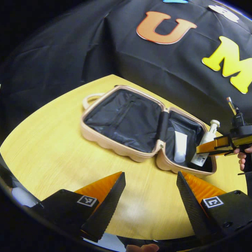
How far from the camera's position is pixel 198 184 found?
85 mm

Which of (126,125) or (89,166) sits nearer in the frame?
(89,166)

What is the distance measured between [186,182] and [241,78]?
2.268ft

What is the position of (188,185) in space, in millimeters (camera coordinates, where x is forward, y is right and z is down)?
(90, 63, 74)

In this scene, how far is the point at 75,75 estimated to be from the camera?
61.2 centimetres

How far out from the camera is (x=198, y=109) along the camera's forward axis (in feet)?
1.856

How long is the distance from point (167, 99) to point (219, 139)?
0.474 meters

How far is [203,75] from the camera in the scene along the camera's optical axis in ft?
1.380

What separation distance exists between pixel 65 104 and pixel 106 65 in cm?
44.5

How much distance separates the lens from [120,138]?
0.279 meters

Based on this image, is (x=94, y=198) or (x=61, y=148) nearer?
(x=94, y=198)

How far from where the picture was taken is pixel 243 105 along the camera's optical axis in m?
0.370

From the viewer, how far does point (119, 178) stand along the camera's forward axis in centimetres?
12.7

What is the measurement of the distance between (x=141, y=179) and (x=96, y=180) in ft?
0.386

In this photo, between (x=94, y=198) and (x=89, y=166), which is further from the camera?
(x=89, y=166)

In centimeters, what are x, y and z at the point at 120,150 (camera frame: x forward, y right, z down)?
(27.5, -1.6, 7.0)

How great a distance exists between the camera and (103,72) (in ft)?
2.163

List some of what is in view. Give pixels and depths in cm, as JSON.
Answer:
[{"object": "white tube", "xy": [180, 146], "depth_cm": 35.3}, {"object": "suitcase", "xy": [145, 134], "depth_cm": 31.4}, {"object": "white pump bottle", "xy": [208, 136], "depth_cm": 27.0}]
